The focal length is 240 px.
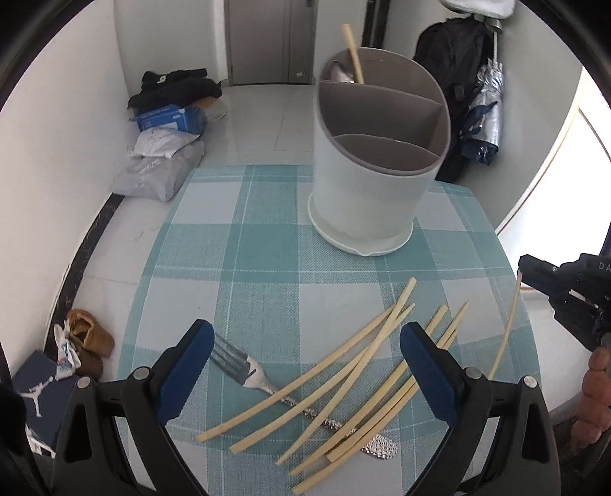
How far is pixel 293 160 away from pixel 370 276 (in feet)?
3.11

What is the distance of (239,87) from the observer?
5.862ft

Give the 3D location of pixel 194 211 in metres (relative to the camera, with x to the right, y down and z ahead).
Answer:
(-0.129, -0.058, 0.248)

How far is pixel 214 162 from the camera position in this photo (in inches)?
38.92

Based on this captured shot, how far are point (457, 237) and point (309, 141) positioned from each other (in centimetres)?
108.3

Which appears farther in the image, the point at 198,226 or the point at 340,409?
the point at 198,226

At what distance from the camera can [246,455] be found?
0.12 meters

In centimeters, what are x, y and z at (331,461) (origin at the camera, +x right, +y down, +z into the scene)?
(1.8, 13.9, 11.8)

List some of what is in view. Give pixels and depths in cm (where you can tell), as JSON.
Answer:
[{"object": "blue package", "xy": [167, 118], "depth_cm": 85.2}, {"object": "dark blue box", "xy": [39, 396]}]

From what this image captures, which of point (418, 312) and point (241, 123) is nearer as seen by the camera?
point (418, 312)

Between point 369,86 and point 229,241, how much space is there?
0.20m

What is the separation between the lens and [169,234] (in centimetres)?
22.6

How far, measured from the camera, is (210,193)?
0.27m

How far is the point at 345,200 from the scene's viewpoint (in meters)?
0.18

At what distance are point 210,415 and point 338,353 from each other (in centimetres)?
11.0

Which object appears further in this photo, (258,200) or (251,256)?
(258,200)

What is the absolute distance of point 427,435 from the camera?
13.0cm

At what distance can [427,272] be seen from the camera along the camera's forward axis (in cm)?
21.9
